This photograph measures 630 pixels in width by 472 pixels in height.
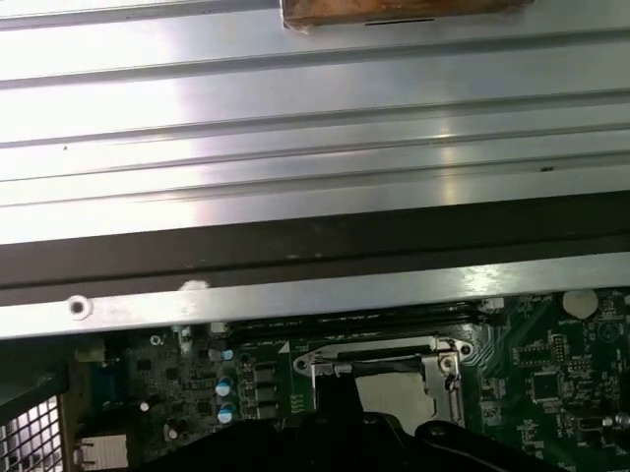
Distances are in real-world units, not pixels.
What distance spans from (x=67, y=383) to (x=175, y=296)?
163 mm

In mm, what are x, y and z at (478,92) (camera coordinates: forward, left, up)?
(252, -108, 96)

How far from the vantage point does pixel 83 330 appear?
0.248 feet

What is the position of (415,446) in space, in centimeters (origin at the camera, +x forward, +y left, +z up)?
(10.0, -2.7, -5.4)

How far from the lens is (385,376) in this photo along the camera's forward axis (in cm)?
21.5

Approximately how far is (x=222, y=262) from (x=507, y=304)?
0.200 meters

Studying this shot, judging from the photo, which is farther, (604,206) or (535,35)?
(535,35)

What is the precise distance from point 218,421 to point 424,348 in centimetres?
12.5

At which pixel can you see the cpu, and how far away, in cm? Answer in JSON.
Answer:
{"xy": [399, 396], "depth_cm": 21.4}

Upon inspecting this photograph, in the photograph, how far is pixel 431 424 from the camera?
4.41 inches

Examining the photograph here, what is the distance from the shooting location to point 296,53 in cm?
24.8

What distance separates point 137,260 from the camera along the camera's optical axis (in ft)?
0.242

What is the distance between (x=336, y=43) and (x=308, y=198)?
0.100 metres

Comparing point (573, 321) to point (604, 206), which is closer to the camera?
point (604, 206)

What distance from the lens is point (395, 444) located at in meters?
0.100

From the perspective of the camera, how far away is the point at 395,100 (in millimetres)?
251

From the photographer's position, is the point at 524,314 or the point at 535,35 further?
the point at 535,35

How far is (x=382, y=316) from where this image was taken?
221 mm
